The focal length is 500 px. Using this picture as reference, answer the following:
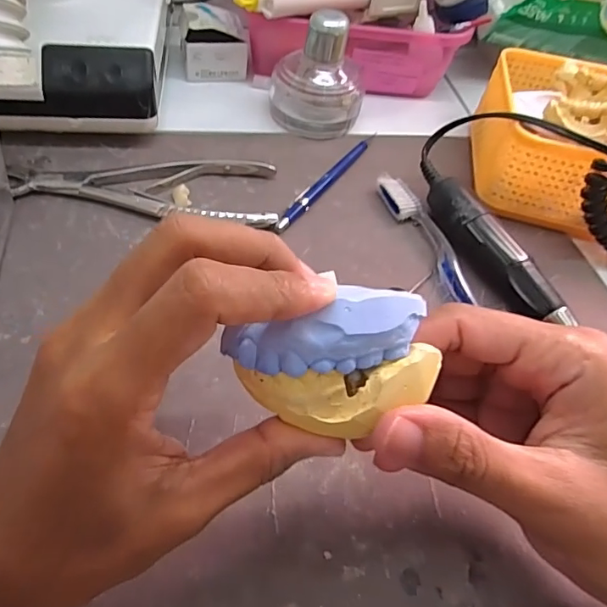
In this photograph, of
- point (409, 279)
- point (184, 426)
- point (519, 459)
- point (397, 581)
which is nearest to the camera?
point (519, 459)

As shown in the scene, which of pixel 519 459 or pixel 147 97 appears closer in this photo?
pixel 519 459

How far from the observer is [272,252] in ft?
0.519

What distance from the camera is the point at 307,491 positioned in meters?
0.232

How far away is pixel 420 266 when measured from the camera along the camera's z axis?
32.4 centimetres

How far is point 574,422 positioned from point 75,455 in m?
0.151

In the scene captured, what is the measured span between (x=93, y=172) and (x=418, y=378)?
0.873ft

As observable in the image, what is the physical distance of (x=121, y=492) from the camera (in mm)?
144

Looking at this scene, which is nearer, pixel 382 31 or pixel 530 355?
pixel 530 355

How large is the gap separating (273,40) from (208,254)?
33.4 cm

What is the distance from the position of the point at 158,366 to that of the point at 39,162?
0.274 metres

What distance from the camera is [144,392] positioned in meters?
0.131

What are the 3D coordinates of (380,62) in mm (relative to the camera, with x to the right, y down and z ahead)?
(64, -208, 420)

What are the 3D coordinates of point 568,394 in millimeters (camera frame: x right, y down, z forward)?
(84, 28, 175)

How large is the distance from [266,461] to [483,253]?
0.677 ft

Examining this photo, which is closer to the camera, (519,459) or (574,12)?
(519,459)

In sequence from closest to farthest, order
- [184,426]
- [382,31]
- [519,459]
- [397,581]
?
1. [519,459]
2. [397,581]
3. [184,426]
4. [382,31]

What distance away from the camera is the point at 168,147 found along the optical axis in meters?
0.359

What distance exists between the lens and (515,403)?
20.2cm

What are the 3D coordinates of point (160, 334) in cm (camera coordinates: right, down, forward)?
(-3.7, 0.8, 12.7)

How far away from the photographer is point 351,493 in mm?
236

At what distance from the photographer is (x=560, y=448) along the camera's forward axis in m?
0.169

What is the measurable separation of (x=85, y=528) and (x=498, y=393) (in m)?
0.153
